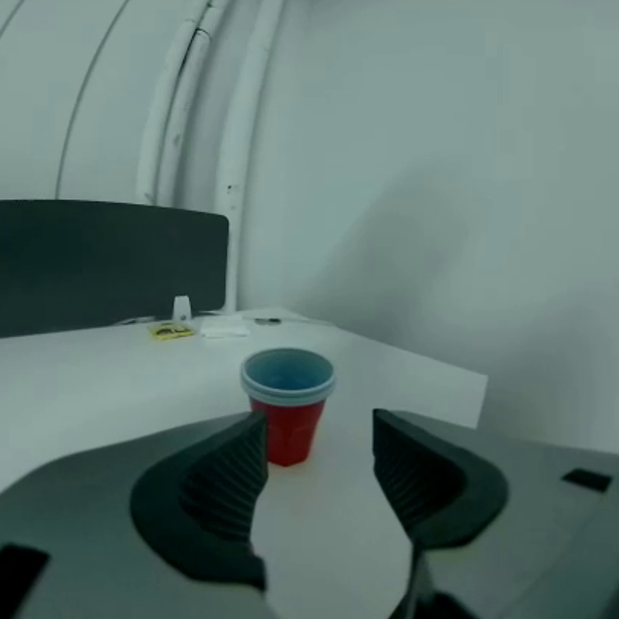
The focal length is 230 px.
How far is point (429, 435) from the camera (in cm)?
6.9
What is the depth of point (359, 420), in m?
0.239
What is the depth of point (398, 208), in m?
0.530
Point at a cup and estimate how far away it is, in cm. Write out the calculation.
Pixel: (287, 384)
Endpoints: (279, 350), (311, 444)
Size in the image = sqrt((311 - 279)^2 + (444 - 350)^2) = 99 px
True size: about 8.2 cm
Depth = focal length * true size / size in the image = 230 * 8.2 / 99 = 19.1 cm
